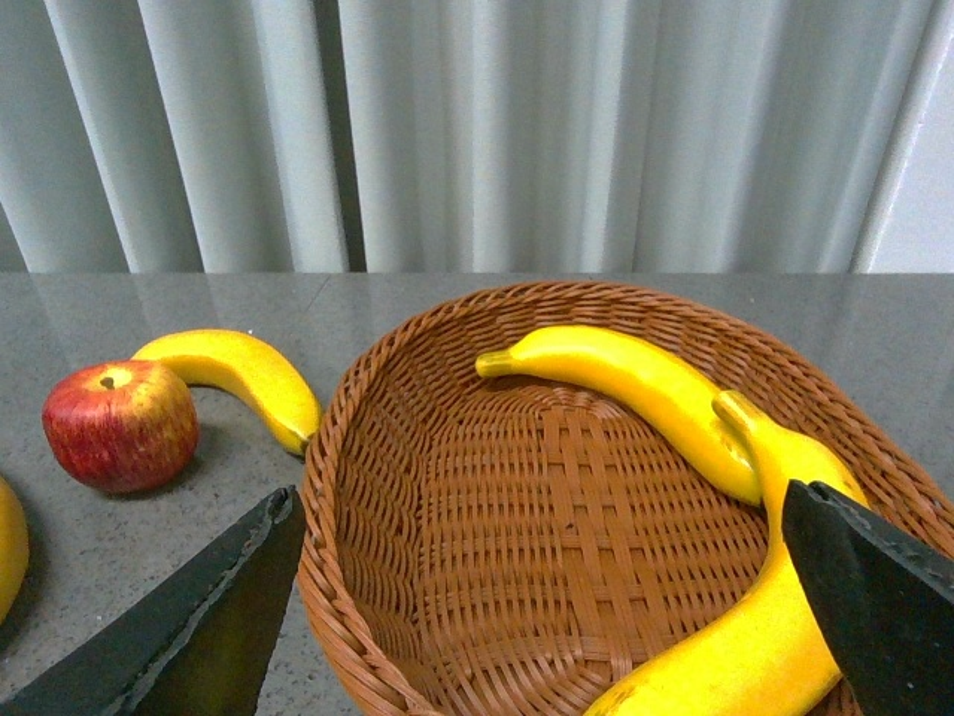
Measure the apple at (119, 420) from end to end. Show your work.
Actual span ≈ 7.3 cm
Endpoints: (108, 362), (134, 491)
Span in the image = sqrt((134 - 108)^2 + (491 - 362)^2) = 132 px
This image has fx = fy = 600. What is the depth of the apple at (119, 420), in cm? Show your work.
Depth = focal length * actual span / span in the image = 600 * 7.3 / 132 = 33.2 cm
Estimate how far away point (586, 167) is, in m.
0.602
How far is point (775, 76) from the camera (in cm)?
55.6
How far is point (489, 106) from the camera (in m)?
0.556
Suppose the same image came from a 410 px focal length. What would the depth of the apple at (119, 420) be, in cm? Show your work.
Depth = focal length * actual span / span in the image = 410 * 7.3 / 132 = 22.7 cm
